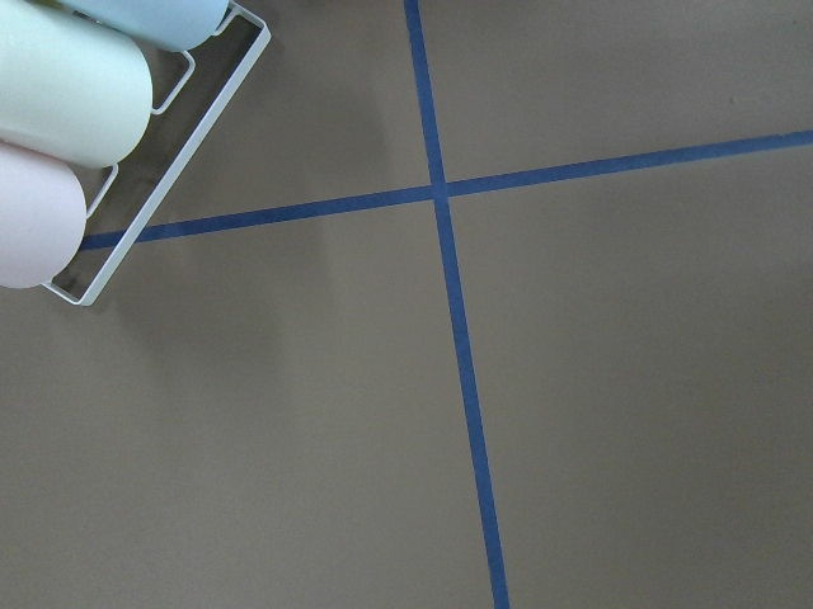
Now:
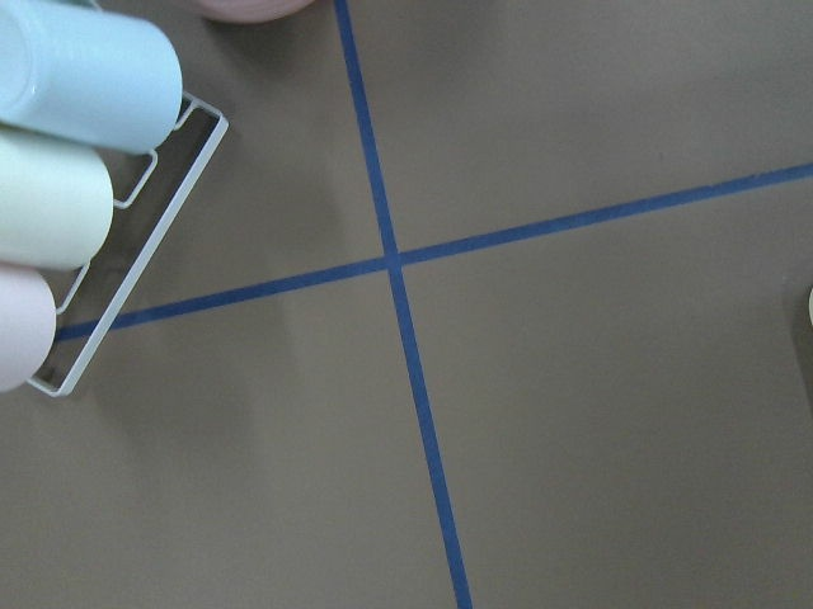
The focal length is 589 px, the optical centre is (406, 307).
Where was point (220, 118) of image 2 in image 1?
[263, 27]
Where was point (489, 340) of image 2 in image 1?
[534, 282]
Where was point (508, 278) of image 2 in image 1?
[560, 218]
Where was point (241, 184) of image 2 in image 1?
[283, 98]
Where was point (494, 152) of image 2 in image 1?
[555, 82]
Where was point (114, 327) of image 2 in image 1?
[142, 239]
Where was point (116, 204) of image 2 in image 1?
[151, 107]
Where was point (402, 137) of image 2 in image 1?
[457, 59]
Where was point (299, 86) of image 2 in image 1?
out of view
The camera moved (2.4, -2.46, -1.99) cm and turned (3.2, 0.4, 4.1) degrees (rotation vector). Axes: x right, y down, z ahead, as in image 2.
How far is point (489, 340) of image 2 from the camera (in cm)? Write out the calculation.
Match in image 1: (534, 282)
Lens distortion: small
Without the rotation = (534, 282) rotated by (-3.2, -0.4, -4.1) degrees = (529, 306)
Parallax in x = 529 − 489 = 40 px
Pixels from centre = 529 − 406 = 123 px
Depth = (focal length × move right − pixels from centre × move ahead) / parallax = (589 × 2.4 − 123 × (-1.99)) / 40 = (1413.6 − (-244.77)) / 40 = 1658.37 / 40 = 41.5 cm
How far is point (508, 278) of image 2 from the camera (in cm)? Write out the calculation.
Match in image 1: (560, 218)
Lens distortion: small
Without the rotation = (560, 218) rotated by (-3.2, -0.4, -4.1) degrees = (549, 241)
Parallax in x = 549 − 508 = 41 px
Pixels from centre = 549 − 406 = 143 px
Depth = (focal length × move right − pixels from centre × move ahead) / parallax = (589 × 2.4 − 143 × (-1.99)) / 41 = (1413.6 − (-284.57)) / 41 = 1698.17 / 41 = 41.4 cm
